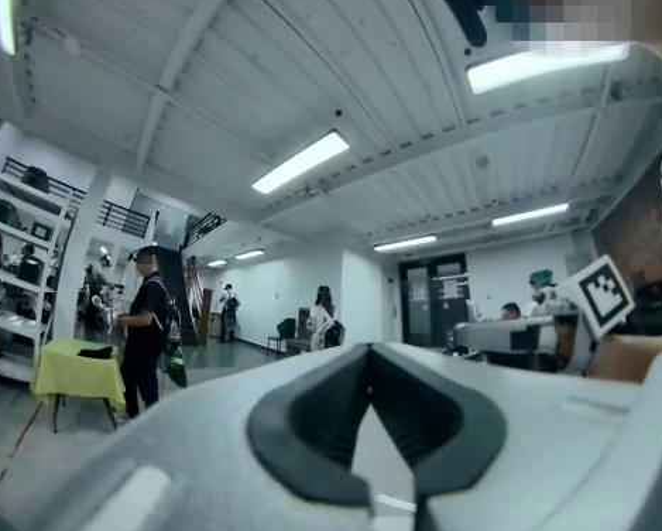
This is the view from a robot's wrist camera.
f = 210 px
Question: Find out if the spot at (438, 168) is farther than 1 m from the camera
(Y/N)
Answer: Y

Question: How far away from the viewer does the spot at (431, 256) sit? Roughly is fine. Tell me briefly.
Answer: It's roughly 4.7 m from the lens.

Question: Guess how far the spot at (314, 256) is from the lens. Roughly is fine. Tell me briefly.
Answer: Roughly 4.4 m from the viewpoint.

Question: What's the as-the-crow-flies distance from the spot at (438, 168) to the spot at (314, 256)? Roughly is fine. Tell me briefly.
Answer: My estimate is 2.9 m.

